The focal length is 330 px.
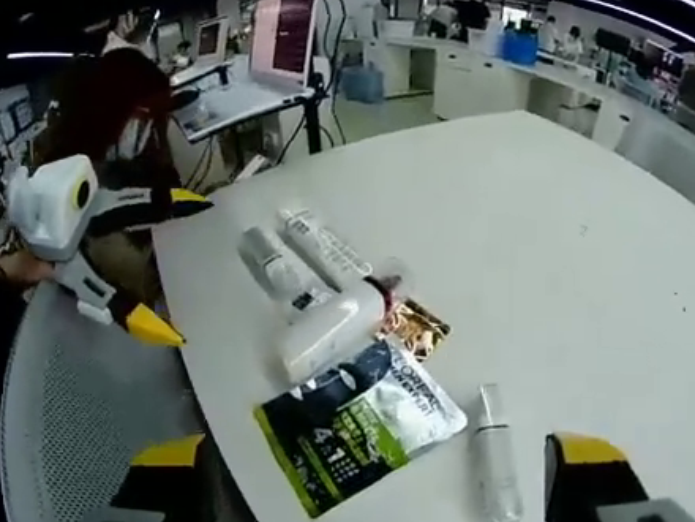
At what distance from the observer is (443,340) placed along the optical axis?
322 mm

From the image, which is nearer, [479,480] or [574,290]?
[479,480]

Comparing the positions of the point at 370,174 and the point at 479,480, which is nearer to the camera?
the point at 479,480

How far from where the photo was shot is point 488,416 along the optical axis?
0.755 feet

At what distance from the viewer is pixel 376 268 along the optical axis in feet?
1.337

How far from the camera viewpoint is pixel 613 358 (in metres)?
0.275

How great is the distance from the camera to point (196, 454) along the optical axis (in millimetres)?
84

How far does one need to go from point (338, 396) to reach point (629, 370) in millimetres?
325

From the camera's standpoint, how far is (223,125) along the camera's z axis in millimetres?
539

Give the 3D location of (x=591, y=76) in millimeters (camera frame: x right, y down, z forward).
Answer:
(3401, -2816, 3313)

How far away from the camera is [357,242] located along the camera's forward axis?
1.464ft

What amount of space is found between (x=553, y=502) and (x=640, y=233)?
63.0cm

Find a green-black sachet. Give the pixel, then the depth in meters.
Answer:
(356, 423), 0.261 meters

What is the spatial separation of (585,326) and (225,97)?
80.7 centimetres

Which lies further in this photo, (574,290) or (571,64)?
(571,64)

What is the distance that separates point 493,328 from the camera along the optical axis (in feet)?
1.070

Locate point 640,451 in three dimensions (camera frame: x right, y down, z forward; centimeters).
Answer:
(28.6, 18.2, 18.9)

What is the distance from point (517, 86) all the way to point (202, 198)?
2.750 metres
